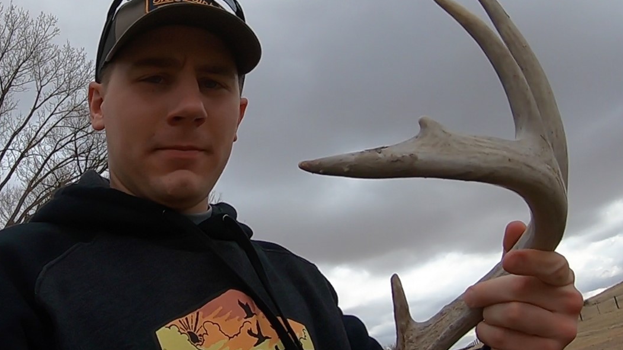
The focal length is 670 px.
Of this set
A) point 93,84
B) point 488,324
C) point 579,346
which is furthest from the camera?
point 579,346

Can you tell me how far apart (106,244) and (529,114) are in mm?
1257

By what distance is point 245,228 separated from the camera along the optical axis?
98.0 inches

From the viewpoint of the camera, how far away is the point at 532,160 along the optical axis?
1767 millimetres

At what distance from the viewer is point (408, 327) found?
2.10m

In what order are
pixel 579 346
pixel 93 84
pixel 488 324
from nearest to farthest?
pixel 488 324, pixel 93 84, pixel 579 346

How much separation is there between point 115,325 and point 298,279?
89 cm

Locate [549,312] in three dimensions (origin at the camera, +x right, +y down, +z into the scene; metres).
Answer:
(0.58, 0.34, 1.76)

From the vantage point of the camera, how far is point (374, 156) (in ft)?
4.87

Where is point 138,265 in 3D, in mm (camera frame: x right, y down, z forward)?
(-512, 268, 1958)

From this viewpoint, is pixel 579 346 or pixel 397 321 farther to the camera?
pixel 579 346

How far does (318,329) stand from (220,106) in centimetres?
82

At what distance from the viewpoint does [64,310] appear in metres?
1.74

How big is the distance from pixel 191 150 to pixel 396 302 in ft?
2.51

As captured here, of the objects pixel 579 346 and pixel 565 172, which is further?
pixel 579 346

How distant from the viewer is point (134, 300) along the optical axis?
1.86 m

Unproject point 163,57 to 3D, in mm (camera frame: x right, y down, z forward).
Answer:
(-458, -362, 2025)

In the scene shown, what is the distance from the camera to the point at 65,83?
1954 cm

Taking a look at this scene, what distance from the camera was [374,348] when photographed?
2.59 m

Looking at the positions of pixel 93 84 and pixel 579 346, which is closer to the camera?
pixel 93 84

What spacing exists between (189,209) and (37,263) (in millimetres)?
569

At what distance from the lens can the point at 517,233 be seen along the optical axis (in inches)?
77.2

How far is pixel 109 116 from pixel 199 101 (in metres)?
0.32
